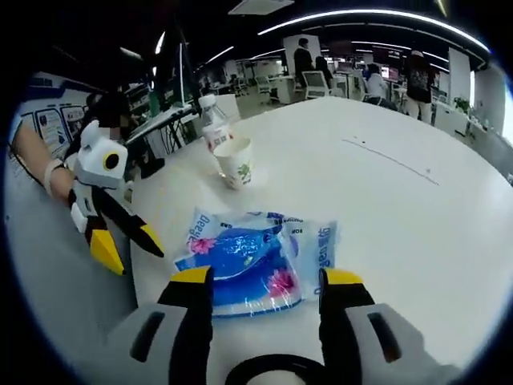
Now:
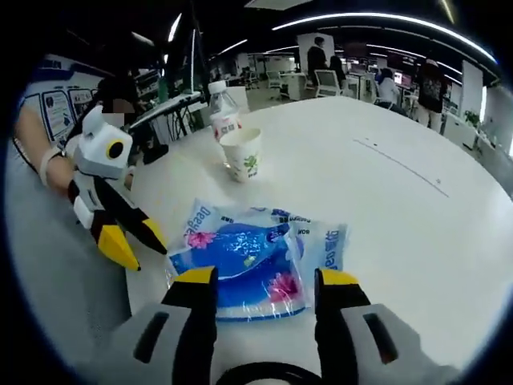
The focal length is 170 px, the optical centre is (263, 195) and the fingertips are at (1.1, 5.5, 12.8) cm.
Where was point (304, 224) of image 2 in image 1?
[297, 224]
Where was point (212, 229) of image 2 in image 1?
[213, 235]
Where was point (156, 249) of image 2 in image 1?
[154, 252]
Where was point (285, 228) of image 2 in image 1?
[279, 229]
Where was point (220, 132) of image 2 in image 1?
[213, 144]
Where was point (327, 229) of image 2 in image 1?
[319, 227]
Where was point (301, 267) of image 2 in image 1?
[296, 263]
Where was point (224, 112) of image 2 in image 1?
[215, 125]
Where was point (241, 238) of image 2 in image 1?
[240, 241]
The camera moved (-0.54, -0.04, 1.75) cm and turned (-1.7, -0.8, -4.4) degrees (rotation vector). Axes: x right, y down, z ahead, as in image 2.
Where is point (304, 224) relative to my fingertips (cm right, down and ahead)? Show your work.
Match in image 1: (297, 224)
Lens distortion: small
Without the rotation = (297, 224) rotated by (1.7, 0.8, 4.4) degrees = (297, 222)
Disparity in x = 297 − 304 = -7 px, too small to triangulate
Estimated depth ≈ 20.6 cm
Right of the camera ≈ 5.2 cm
Down from the camera ≈ 3.7 cm
Offset = (right, down, depth) − fingertips = (5.2, 3.7, 20.6) − (1.1, 5.5, 12.8) = (4.1, -1.8, 7.8) cm
If I closed now, would that point be between the fingertips? no
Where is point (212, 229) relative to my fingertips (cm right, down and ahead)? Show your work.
Match in image 1: (213, 235)
Lens distortion: small
Without the rotation = (213, 235) rotated by (1.7, 0.8, 4.4) degrees = (213, 226)
Disparity in y = 226 − 229 = -3 px, too small to triangulate
Estimated depth ≈ 22.0 cm
Right of the camera ≈ -6.9 cm
Down from the camera ≈ 4.6 cm
Offset = (right, down, depth) − fingertips = (-6.9, 4.6, 22.0) − (1.1, 5.5, 12.8) = (-8.0, -0.9, 9.2) cm
If I closed now, would that point be between the fingertips? no
